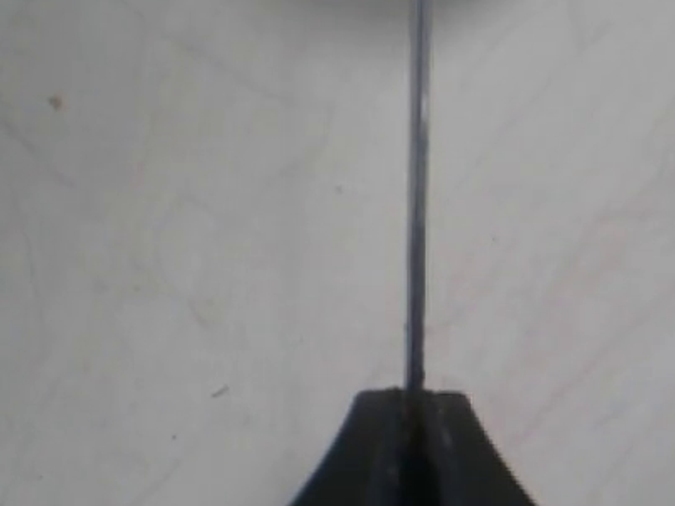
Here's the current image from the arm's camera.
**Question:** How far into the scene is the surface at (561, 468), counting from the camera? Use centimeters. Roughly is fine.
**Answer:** It's roughly 15cm from the lens.

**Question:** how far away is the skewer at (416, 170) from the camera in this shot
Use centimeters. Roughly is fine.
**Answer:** 14cm or so.

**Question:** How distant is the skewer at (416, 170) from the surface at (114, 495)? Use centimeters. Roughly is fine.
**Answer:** Best guess: 11cm.

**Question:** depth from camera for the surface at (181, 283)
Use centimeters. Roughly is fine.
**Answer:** Looks like 17cm.

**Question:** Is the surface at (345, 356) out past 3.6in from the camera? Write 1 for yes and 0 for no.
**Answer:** 1

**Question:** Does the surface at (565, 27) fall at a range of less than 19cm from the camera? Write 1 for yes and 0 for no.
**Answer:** 1

